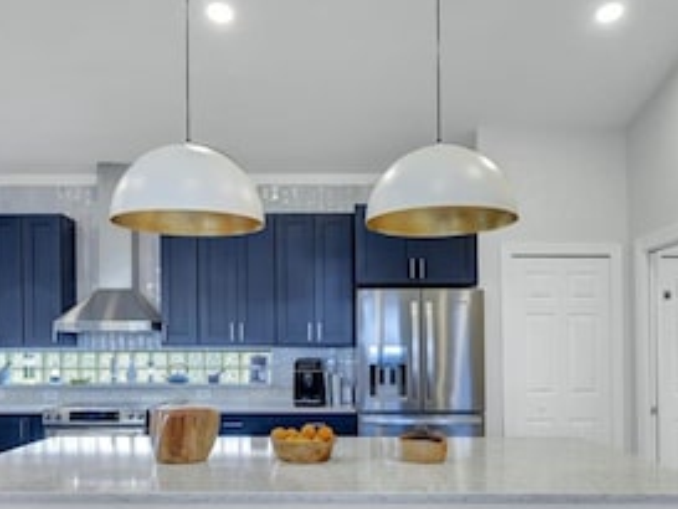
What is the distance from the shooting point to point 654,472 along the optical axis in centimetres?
232

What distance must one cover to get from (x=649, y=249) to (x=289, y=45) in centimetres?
253

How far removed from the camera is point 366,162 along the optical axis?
18.8 ft

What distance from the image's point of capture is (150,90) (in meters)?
4.82

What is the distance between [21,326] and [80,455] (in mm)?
3057

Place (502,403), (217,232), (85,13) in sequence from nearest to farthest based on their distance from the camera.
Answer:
(217,232) < (85,13) < (502,403)

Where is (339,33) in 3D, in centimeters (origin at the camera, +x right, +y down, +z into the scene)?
(0, -119, 437)

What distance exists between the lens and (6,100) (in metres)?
4.86

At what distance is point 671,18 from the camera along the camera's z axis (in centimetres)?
428

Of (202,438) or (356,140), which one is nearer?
(202,438)

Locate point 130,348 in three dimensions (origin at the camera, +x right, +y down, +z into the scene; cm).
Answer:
(-159, 73, 572)

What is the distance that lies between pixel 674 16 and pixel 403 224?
91.6 inches

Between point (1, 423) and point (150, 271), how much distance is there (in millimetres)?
1481

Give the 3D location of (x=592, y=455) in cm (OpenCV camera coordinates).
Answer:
(91, 73, 268)

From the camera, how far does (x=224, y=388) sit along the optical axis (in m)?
5.70

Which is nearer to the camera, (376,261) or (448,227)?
(448,227)

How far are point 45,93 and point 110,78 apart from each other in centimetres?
46

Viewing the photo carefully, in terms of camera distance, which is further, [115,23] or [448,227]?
[115,23]

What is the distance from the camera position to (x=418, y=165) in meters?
2.38

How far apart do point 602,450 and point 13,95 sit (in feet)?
13.1

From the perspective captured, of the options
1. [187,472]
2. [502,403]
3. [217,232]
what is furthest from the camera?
[502,403]

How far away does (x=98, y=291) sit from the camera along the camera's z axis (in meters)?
5.36

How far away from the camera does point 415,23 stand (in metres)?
4.31
